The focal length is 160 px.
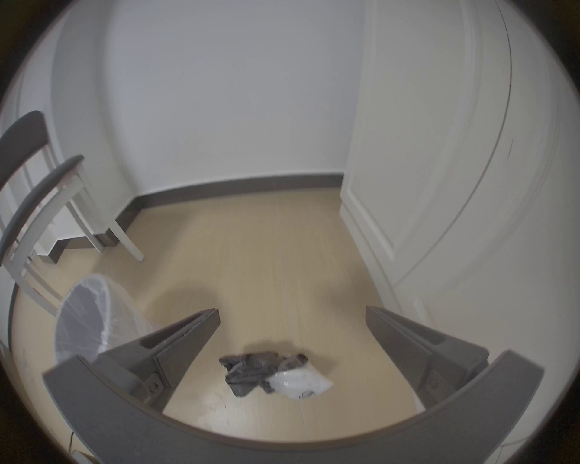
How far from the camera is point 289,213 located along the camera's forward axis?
0.657 meters

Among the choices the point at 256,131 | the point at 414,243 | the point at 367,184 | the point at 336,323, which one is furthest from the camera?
the point at 256,131

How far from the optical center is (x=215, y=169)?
25.65 inches

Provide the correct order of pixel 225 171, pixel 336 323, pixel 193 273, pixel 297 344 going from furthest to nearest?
pixel 225 171
pixel 193 273
pixel 336 323
pixel 297 344

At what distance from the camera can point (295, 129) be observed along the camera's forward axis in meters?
0.576

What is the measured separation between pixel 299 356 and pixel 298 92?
0.816 metres

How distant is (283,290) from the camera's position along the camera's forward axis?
1.373ft

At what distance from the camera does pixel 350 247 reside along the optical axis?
0.525 m

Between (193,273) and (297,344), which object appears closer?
(297,344)

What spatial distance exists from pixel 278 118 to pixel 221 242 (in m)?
0.528

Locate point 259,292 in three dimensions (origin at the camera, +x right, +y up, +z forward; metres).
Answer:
(-0.085, -0.166, 0.412)

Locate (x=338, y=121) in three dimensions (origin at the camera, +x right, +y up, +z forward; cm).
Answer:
(20.5, 47.5, 56.4)

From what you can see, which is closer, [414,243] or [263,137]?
[414,243]

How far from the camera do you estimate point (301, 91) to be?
468mm

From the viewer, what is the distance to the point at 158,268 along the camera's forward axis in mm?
447

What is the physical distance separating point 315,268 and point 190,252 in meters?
0.443

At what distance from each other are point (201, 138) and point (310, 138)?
1.527 feet

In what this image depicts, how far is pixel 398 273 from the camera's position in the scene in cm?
29.8

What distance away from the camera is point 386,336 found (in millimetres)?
66

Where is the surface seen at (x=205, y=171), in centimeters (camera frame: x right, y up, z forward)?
(-39.4, 28.6, 64.5)

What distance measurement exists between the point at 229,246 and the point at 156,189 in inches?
22.54

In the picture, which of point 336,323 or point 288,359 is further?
point 336,323

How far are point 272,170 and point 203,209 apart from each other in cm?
37.7
